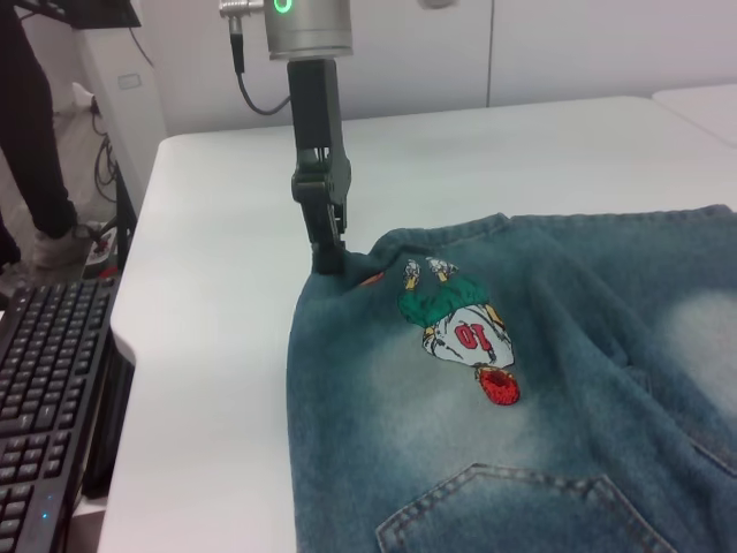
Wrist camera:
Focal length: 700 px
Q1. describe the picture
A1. A robot arm's gripper is holding the edge of a blue denim garment spread on a white table, with a keyboard off to the left and a pale wall behind.

Q2. how far the spot at <68, 66> from the keyboard seen at <46, 403>
A2. 309.8 cm

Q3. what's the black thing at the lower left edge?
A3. a computer keyboard

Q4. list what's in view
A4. A robot gripper, a denim garment with an embroidered figure, a white table, a black keyboard, some cables and part of a person's legs.

Q5. Depth ordering question: the spot at <578, 220> in front of the keyboard seen at <46, 403> relative to the camera?
A5. yes

